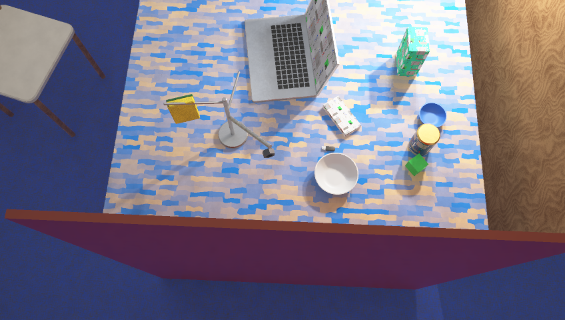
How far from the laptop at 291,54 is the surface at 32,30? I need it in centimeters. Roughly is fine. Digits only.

138

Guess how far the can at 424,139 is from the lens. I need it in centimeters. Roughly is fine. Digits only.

146

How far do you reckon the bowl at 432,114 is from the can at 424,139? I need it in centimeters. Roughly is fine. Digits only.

19

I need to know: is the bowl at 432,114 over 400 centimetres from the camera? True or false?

false

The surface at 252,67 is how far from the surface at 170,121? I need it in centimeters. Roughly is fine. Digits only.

34

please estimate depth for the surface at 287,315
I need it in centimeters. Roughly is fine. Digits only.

226

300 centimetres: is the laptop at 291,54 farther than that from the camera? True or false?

false

